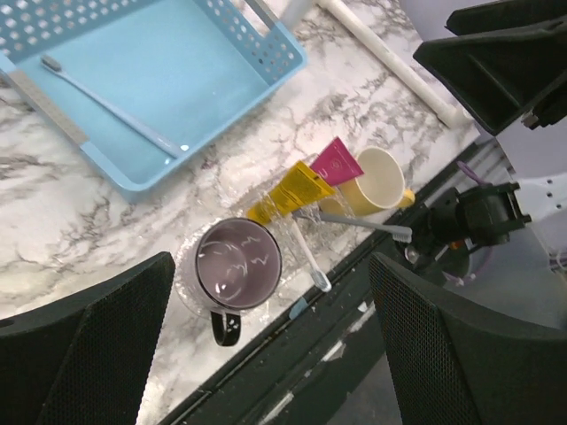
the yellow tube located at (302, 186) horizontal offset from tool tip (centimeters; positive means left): -2.3
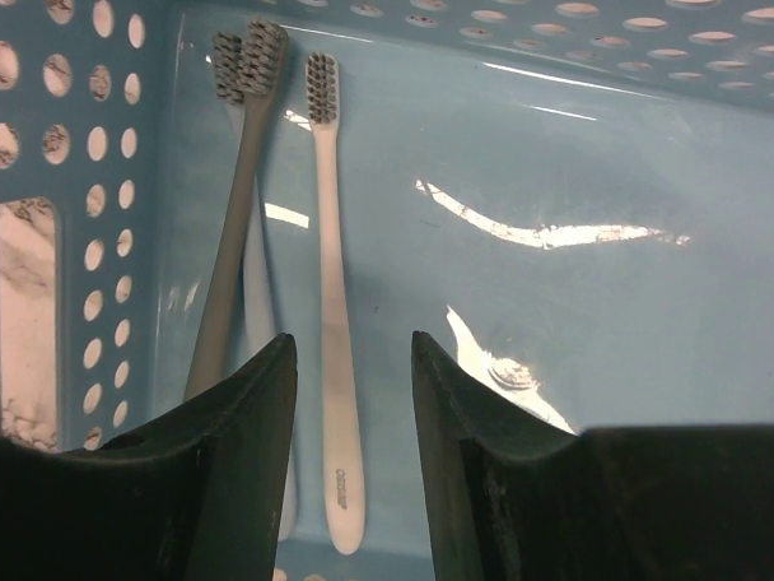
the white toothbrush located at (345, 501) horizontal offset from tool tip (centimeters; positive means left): 0.5
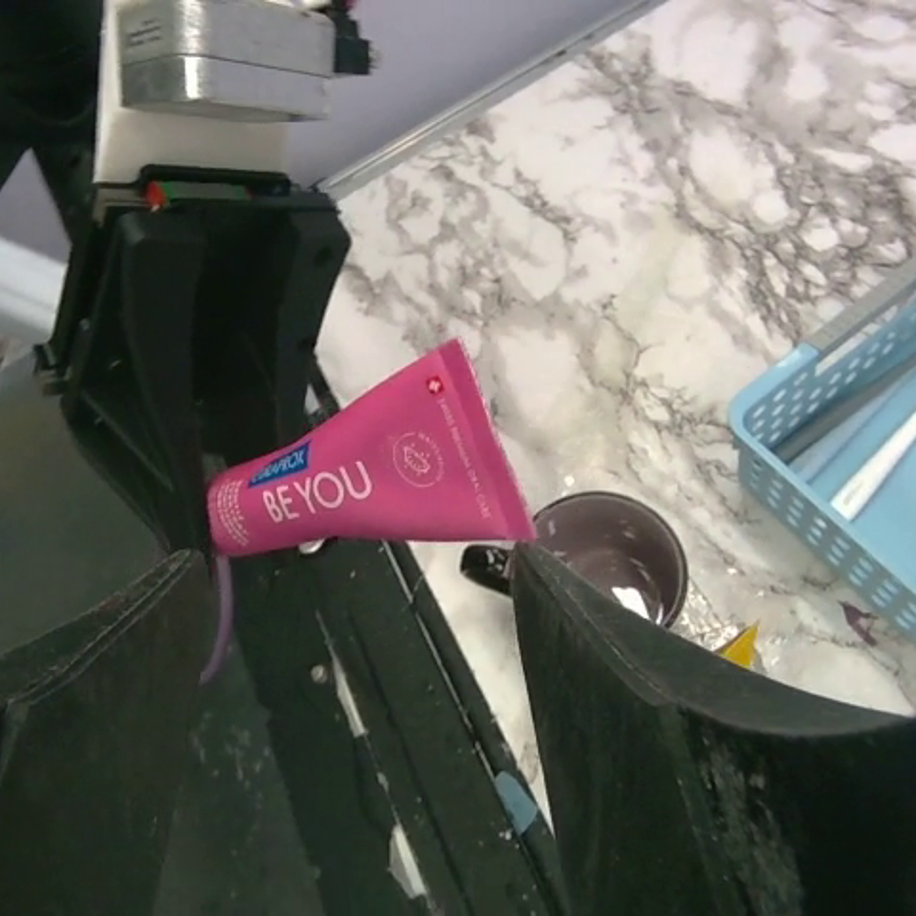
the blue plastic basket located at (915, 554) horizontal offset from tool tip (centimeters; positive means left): -30.4
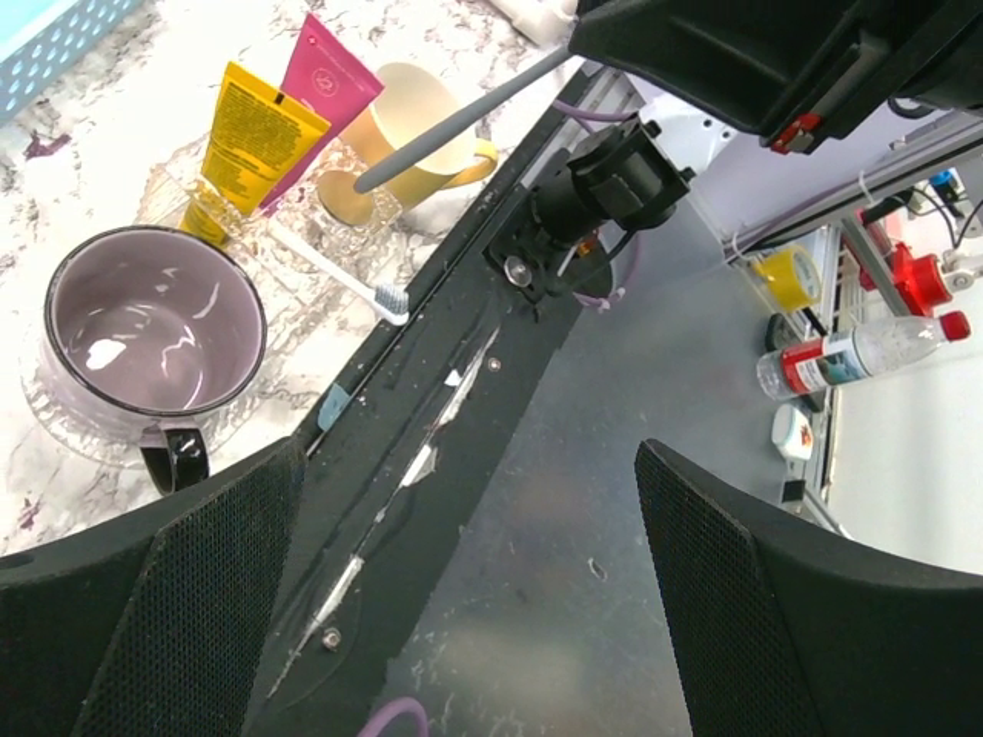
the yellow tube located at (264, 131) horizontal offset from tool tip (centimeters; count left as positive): 9.8
